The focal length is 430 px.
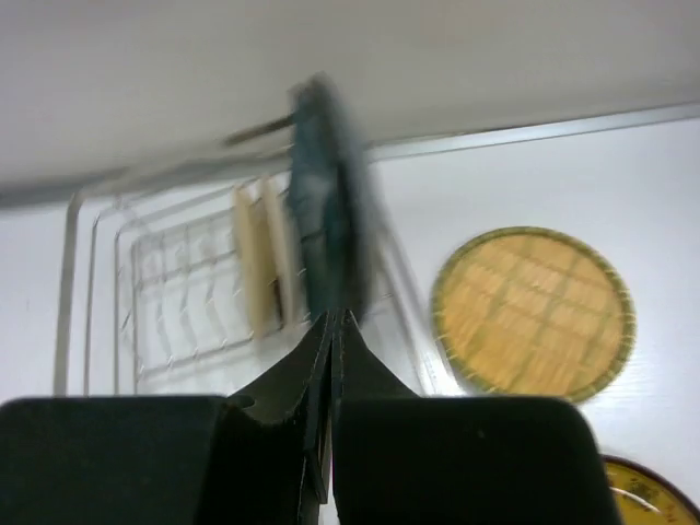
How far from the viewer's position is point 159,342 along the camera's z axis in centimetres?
46.6

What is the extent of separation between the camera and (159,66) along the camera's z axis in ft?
1.522

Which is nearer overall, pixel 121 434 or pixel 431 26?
pixel 121 434

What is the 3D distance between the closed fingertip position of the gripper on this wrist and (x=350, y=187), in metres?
0.141

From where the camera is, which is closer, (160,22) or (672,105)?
(160,22)

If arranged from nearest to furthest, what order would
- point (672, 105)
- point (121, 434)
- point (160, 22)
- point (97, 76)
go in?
point (121, 434) → point (160, 22) → point (97, 76) → point (672, 105)

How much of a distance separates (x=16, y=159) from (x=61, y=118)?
126 mm

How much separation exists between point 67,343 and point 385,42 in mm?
480

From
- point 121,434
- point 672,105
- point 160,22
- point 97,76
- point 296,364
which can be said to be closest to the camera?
point 121,434

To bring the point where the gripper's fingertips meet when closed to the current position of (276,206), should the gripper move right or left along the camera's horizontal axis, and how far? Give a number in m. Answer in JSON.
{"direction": "left", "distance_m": 0.054}

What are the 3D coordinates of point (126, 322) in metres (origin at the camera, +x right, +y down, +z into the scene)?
(-0.255, 0.064, 0.484)

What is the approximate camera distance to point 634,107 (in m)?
0.520

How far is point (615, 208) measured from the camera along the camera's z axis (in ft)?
1.483

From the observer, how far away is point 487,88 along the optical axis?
1.626 feet

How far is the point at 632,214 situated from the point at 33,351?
0.672 m

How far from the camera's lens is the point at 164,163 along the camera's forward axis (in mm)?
589

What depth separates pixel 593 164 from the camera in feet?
1.577

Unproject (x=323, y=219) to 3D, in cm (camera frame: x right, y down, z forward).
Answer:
(-1.9, -3.0, 28.4)

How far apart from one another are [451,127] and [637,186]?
8.64 inches

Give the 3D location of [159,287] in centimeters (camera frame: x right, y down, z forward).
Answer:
(-22.4, 2.5, 49.9)

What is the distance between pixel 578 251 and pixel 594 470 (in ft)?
1.434

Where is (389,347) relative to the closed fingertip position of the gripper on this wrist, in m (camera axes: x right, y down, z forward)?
(0.042, 0.061, 0.275)

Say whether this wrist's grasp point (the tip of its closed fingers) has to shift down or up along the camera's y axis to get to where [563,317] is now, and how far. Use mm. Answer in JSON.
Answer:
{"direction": "down", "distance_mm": 29}

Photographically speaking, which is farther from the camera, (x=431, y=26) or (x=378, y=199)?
(x=378, y=199)

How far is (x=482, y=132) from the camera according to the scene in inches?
20.86

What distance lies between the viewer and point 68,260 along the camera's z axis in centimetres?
53.5

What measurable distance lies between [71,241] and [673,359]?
67.5 cm
